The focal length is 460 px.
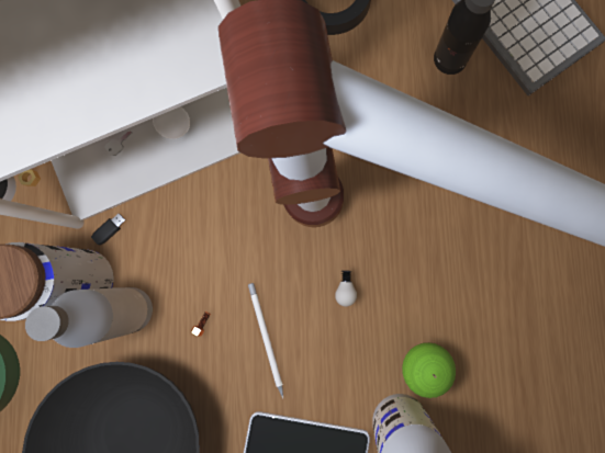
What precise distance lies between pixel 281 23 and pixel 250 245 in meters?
0.39

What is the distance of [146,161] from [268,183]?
0.16m

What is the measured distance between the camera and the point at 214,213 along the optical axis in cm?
59.4

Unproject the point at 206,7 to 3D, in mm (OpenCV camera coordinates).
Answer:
(-85, -200, 426)

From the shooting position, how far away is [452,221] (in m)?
0.57

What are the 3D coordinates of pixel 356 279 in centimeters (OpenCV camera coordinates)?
(6.9, 6.6, 56.9)

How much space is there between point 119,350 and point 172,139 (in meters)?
0.27

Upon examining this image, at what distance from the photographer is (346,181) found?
58.3 cm

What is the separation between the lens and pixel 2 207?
0.47 metres

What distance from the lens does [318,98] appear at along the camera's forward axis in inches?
8.54

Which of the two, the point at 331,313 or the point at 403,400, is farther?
the point at 331,313

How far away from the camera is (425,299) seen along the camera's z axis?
0.56 metres

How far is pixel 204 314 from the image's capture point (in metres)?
0.57

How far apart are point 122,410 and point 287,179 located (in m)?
0.38

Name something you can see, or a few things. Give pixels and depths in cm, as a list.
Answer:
- phone (305, 451): 54.3 cm
- bulb (346, 291): 54.3 cm
- bottle (90, 316): 46.1 cm
- jar (29, 278): 45.5 cm

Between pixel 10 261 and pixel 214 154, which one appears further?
pixel 214 154

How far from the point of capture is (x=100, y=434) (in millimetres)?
570

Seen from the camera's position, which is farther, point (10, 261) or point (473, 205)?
point (473, 205)
